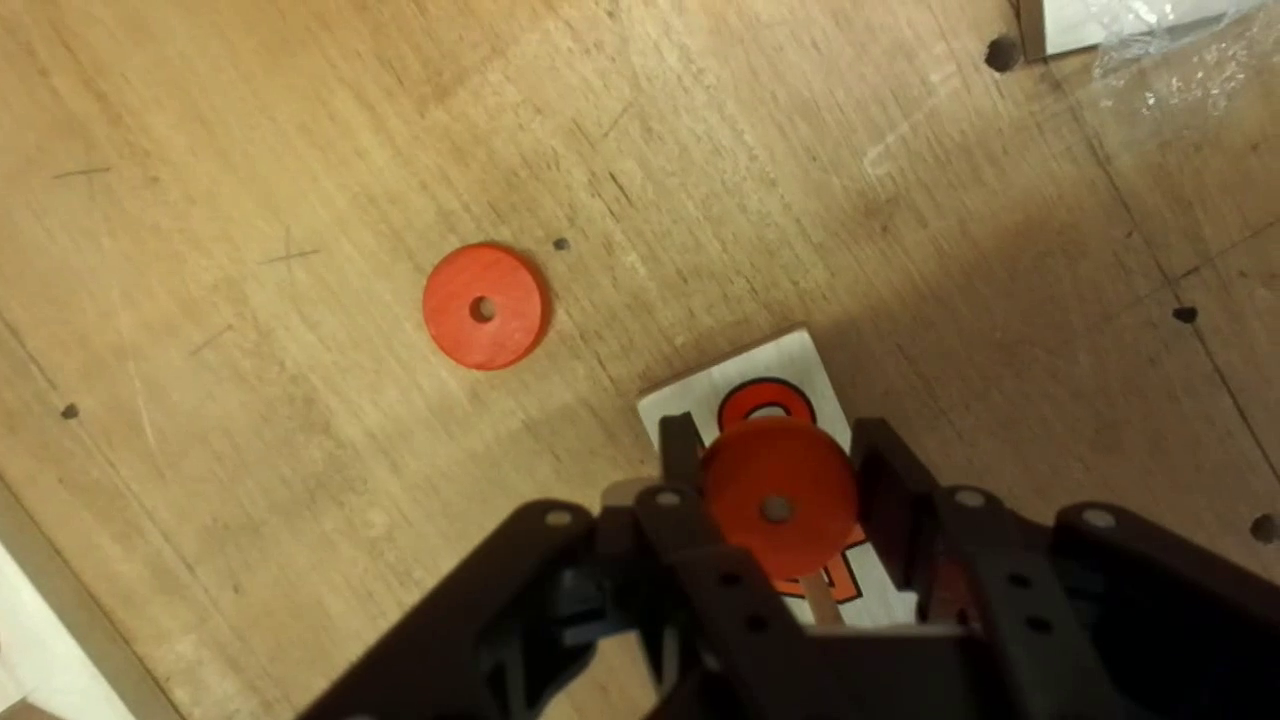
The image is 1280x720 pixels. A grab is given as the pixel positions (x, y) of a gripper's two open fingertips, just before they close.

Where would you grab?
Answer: [[460, 210], [520, 397]]

